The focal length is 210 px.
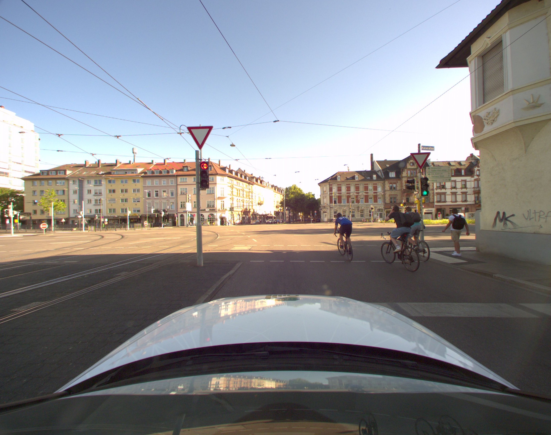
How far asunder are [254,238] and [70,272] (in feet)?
31.0

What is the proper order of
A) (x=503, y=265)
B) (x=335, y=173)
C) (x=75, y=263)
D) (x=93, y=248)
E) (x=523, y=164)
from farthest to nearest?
(x=335, y=173) → (x=93, y=248) → (x=75, y=263) → (x=523, y=164) → (x=503, y=265)

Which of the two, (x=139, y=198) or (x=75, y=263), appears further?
(x=139, y=198)

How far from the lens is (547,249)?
5.64 metres

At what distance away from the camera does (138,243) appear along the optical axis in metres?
13.0

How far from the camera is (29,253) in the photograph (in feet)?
31.7

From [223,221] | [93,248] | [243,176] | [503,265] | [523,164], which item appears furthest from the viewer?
[243,176]

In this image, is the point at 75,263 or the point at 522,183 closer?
the point at 522,183

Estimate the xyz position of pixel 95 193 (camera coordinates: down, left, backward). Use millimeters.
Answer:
(-6442, 53064, -59395)

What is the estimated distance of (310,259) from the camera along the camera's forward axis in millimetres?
7457

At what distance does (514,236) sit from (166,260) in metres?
11.3

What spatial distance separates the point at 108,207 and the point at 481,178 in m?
75.7

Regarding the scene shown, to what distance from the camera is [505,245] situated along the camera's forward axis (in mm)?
6701

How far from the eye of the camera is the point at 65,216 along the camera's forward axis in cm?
5860

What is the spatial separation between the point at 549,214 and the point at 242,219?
221 ft

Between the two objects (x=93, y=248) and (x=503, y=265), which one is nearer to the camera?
(x=503, y=265)

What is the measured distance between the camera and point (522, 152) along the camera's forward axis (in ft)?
20.2

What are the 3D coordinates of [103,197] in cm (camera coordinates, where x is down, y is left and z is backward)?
(-527, 4975, -5846)

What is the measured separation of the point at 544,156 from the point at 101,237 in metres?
27.3

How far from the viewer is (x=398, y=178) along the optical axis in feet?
187

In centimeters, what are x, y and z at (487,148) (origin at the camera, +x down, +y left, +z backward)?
(-229, -715, -707)

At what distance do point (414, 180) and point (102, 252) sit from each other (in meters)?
14.3

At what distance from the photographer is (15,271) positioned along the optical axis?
6068 millimetres
